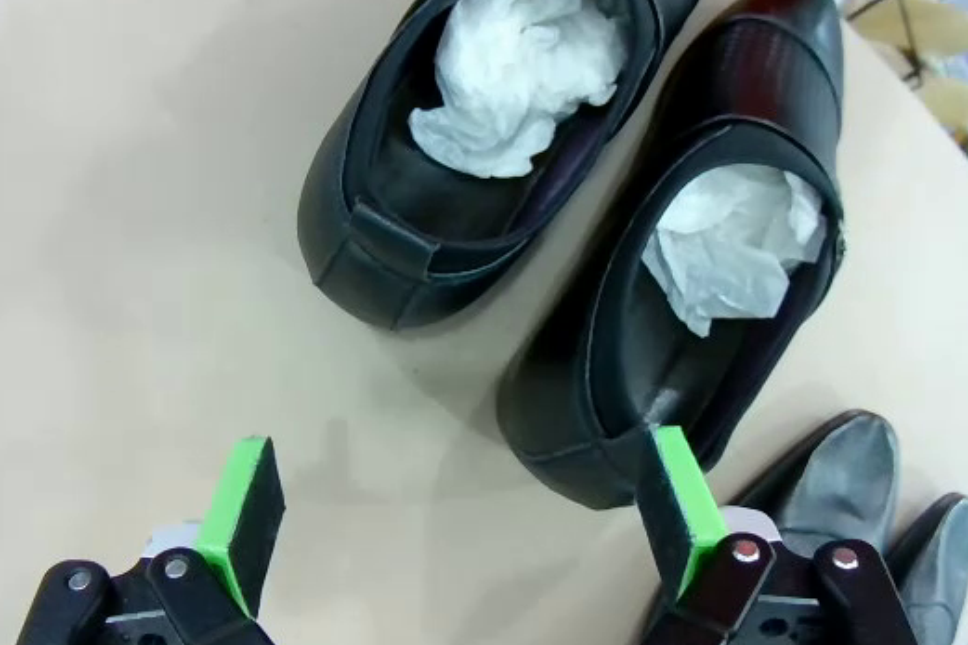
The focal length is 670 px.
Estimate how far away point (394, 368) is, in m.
0.258
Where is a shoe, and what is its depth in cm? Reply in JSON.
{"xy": [405, 236], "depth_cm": 17.1}
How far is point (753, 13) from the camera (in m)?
0.265
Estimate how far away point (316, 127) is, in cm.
26.8
